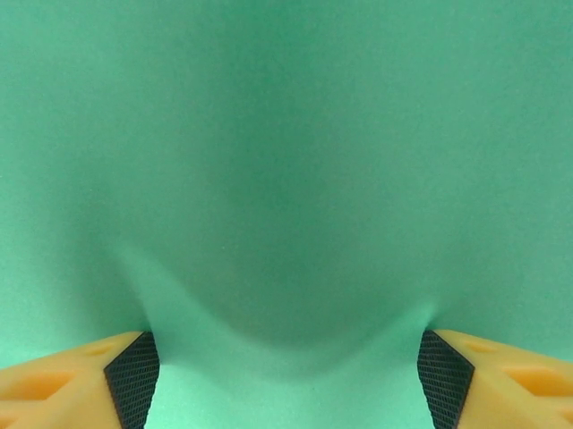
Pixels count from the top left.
Compared with the surface at (273, 130), the surface at (188, 315) is farther from the lens by 0.02 metres.
In the real scene, the surface at (188, 315) and the surface at (424, 215) are separated by 0.06 metres, point to point.
The straight-line distance between the surface at (456, 162) and the paper at (286, 134) is 0.03 metres.
The distance between the lens and the surface at (232, 70) is 0.06 metres.
From the lens, the paper at (286, 134) is about 0.07 metres away.
The surface at (456, 162) lies at roughly 0.07 metres from the camera.
From the viewpoint of this photo, the surface at (424, 215) is 0.07 metres away.
